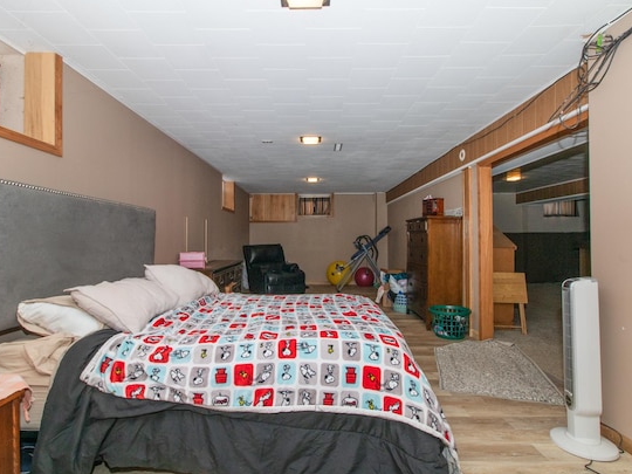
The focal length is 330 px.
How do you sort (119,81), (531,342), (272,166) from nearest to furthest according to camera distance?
(119,81)
(531,342)
(272,166)

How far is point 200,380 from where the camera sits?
148 cm

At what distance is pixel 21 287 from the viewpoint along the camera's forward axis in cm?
157

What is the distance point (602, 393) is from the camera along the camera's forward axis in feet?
6.25

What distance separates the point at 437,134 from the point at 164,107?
2712 mm

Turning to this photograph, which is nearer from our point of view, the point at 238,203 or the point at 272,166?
the point at 272,166

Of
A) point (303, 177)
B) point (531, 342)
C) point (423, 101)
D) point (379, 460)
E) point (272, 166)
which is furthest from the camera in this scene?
point (303, 177)

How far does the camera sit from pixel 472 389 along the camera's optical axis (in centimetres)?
249

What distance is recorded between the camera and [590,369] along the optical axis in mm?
1759

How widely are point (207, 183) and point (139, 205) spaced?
191 cm

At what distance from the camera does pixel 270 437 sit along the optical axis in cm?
149

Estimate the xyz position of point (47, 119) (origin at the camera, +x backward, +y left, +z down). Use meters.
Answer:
(-1.94, 1.63, -0.71)

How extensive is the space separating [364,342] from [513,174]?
16.7ft

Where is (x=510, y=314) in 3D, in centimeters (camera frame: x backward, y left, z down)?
(-408, -236, 94)

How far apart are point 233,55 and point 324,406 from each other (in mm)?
2035

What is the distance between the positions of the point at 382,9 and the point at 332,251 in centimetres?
645

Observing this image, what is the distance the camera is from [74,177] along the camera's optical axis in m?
2.13

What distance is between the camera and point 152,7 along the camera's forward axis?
1594mm

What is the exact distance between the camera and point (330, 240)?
7.93m

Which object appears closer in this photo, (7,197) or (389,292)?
(7,197)

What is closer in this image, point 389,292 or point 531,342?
point 531,342

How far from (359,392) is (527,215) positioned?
8222mm

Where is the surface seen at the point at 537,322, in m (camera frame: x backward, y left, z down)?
(-4.32, -2.84, 1.10)
